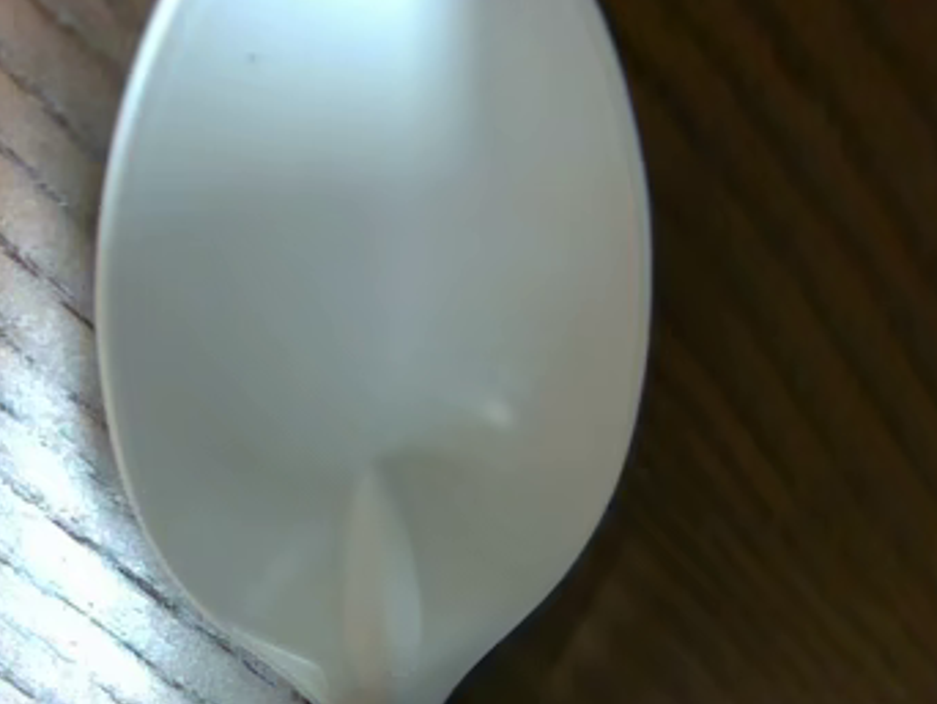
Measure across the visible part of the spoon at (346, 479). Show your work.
Actual size ≈ 4.2 cm
Edge pixels: (124, 479), (615, 479)
Apparent size = 615 - 124 = 491 px
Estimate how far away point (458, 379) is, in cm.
7.3
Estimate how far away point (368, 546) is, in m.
0.081
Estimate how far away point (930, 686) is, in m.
0.090
